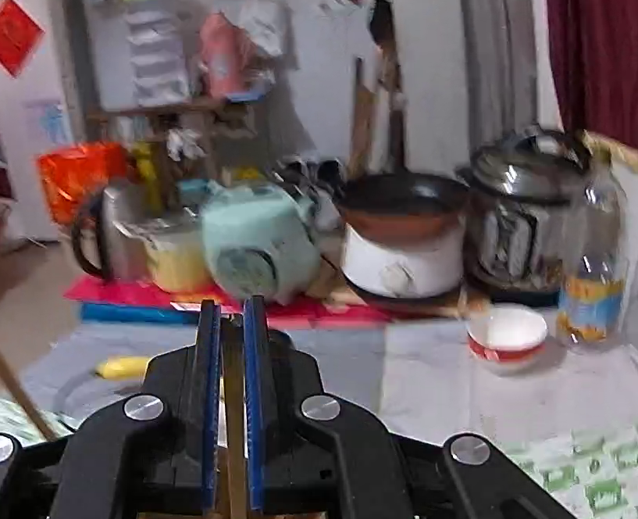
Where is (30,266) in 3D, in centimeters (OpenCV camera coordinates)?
(-150.9, 7.4, 222.2)

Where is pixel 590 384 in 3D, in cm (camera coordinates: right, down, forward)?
(38.2, 18.2, 57.8)

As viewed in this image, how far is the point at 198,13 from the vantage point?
2.105 m

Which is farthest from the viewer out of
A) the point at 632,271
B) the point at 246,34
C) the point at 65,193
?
the point at 246,34

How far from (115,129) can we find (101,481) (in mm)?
2468

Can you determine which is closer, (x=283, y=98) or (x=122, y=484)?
(x=122, y=484)

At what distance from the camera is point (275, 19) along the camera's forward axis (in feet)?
6.704

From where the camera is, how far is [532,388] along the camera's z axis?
60.3 centimetres

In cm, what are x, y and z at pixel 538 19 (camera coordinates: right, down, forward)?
(58.7, -57.4, 102.4)

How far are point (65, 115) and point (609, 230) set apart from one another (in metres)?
2.313

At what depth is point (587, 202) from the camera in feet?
2.041

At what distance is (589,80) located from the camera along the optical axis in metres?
0.789

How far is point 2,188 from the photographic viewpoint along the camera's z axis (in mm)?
2369

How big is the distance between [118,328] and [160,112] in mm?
1343

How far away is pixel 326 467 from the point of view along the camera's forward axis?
0.251 feet

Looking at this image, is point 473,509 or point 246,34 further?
point 246,34

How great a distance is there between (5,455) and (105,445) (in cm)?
1.7

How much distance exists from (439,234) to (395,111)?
1501 mm

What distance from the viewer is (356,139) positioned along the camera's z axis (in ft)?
7.564

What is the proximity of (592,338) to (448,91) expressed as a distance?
1.661m

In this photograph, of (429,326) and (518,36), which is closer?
(429,326)

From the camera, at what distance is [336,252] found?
1005 mm

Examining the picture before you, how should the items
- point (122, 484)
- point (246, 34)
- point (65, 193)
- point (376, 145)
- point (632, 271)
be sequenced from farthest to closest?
1. point (376, 145)
2. point (246, 34)
3. point (65, 193)
4. point (632, 271)
5. point (122, 484)
